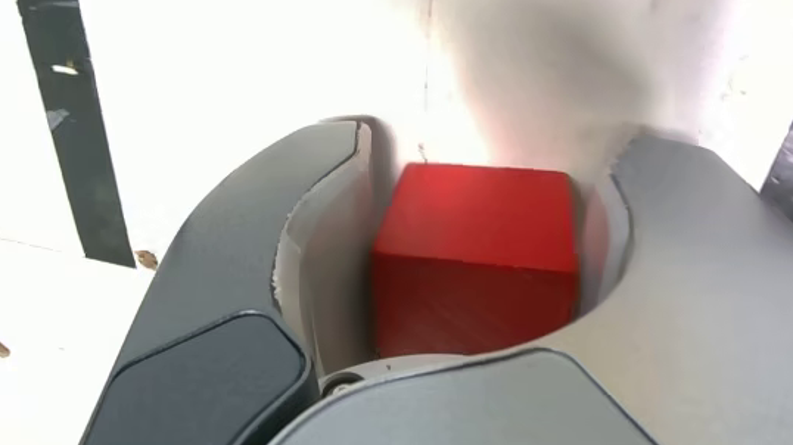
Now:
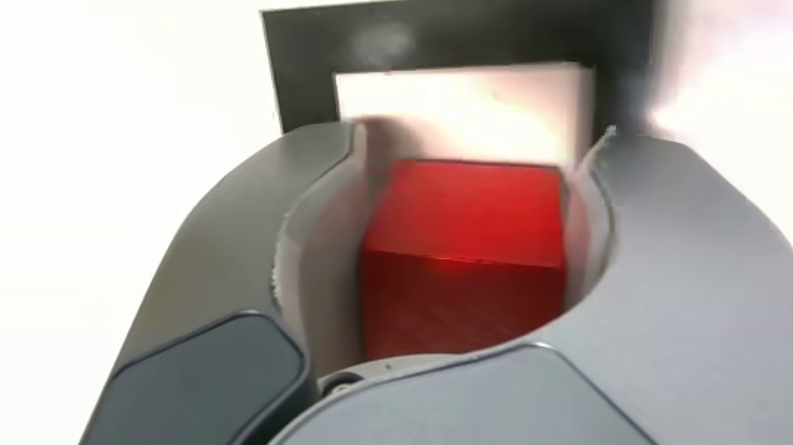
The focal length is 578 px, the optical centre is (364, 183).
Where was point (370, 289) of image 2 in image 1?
moved
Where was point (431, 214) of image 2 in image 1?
moved
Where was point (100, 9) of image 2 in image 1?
out of view
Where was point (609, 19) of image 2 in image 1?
out of view
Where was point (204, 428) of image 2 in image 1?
on the gripper
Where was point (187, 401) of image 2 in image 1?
on the gripper
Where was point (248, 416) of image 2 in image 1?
on the gripper
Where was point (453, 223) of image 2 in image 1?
moved
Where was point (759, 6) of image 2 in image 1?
out of view
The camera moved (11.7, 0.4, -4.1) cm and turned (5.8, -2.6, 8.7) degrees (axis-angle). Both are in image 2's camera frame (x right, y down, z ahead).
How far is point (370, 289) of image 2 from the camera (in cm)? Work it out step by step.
Match in image 1: it moved, so can't triangulate
Depth ≈ 11.8 cm
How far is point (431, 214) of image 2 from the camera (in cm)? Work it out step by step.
Match in image 1: it moved, so can't triangulate
Depth ≈ 12.5 cm
